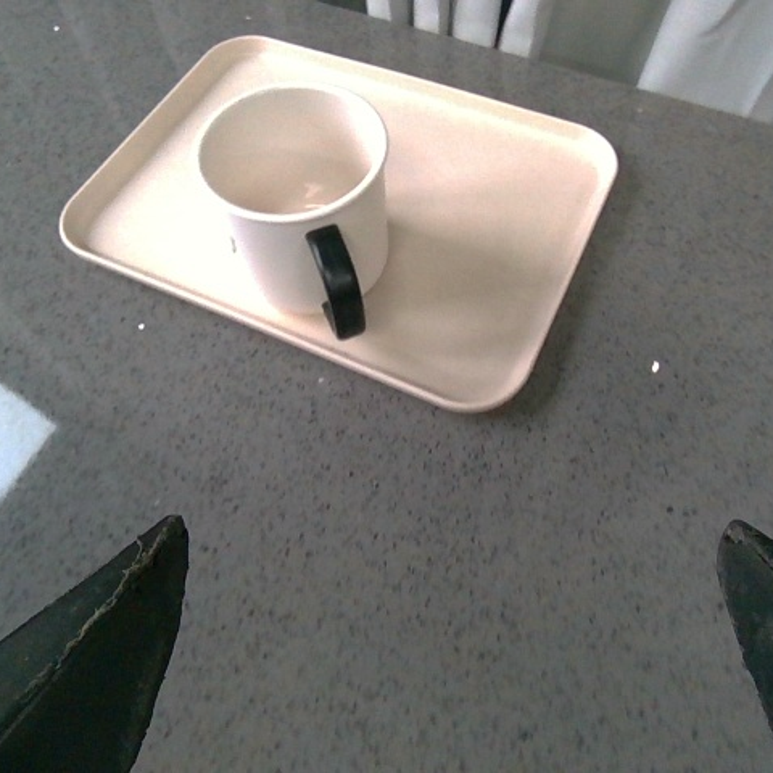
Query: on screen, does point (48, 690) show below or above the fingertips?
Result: Point (48, 690) appears below the fingertips in the shot.
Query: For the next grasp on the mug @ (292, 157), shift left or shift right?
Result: That's left.
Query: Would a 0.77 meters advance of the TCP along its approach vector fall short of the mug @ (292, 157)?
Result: no
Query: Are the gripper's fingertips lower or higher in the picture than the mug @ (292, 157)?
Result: The gripper's fingertips are lower in the picture.
